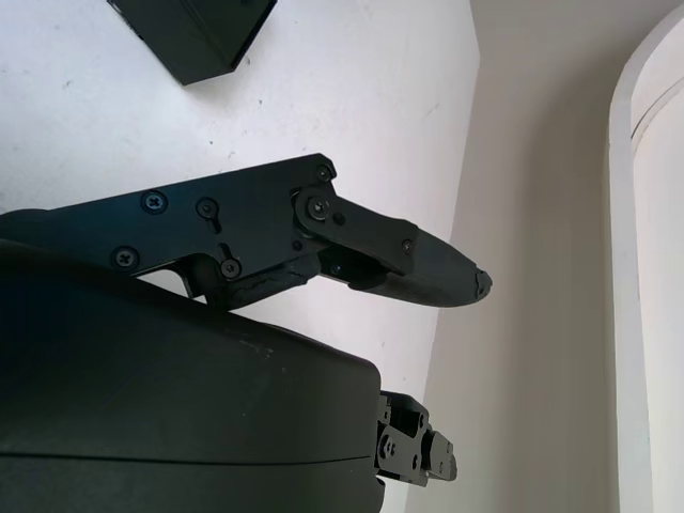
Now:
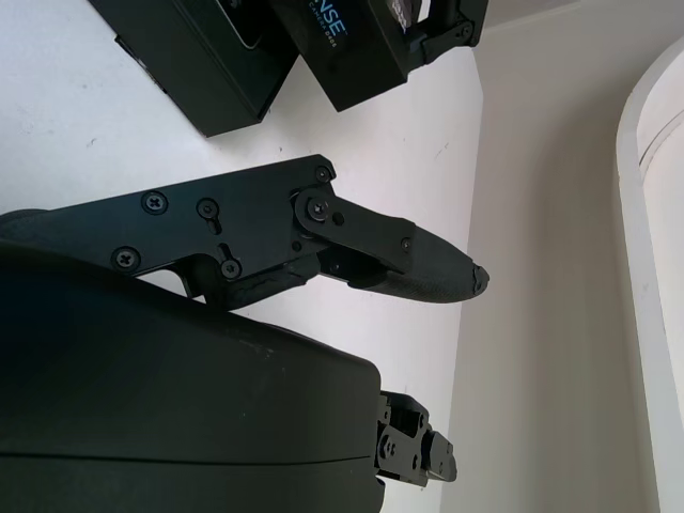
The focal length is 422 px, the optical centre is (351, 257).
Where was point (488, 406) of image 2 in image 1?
[466, 362]
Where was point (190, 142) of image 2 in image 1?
[167, 90]
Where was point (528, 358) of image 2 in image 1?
[507, 319]
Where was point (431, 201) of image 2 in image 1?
[419, 162]
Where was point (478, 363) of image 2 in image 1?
[459, 322]
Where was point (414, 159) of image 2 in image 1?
[403, 119]
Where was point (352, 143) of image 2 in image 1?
[336, 99]
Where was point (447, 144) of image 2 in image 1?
[440, 105]
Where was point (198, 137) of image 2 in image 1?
[174, 85]
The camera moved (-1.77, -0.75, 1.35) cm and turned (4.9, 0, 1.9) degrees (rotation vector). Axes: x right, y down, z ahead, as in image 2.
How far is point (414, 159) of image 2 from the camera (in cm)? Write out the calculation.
Same point in image 1: (403, 119)
Lens distortion: small
With the camera's turn undone = (403, 119) rotated by (-4.9, 0, -1.9) degrees = (398, 156)
Shift in x = 398 − 414 = -16 px
Pixels from centre = 398 − 351 = 47 px
Depth = (focal length × move right − pixels from centre × move ahead) / shift = (422 × (-1.77) − 47 × 1.35) / (-16) = (-746.94 − 63.45) / (-16) = -810.39 / (-16) = 50.6 cm
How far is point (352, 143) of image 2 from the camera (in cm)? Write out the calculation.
Same point in image 1: (336, 99)
Lens distortion: small
With the camera's turn undone = (336, 99) rotated by (-4.9, 0, -1.9) degrees = (332, 140)
Shift in x = 332 − 352 = -20 px
Pixels from centre = 332 − 351 = -19 px
Depth = (focal length × move right − pixels from centre × move ahead) / shift = (422 × (-1.77) − (-19) × 1.35) / (-20) = (-746.94 − (-25.65)) / (-20) = -721.29 / (-20) = 36.1 cm
